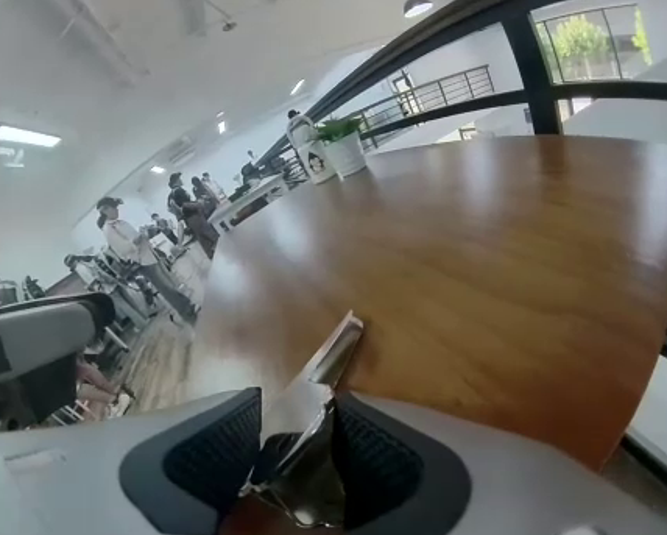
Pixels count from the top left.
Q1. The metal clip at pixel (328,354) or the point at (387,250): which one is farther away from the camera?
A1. Farther: the point at (387,250)

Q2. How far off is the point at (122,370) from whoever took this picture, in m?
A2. 1.972 m.

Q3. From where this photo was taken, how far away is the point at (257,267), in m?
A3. Maybe 0.359 m.

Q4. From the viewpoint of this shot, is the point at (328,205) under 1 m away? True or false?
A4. true

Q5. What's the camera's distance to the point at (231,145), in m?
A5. 3.661 m, roughly.

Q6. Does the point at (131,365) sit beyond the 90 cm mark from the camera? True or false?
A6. true

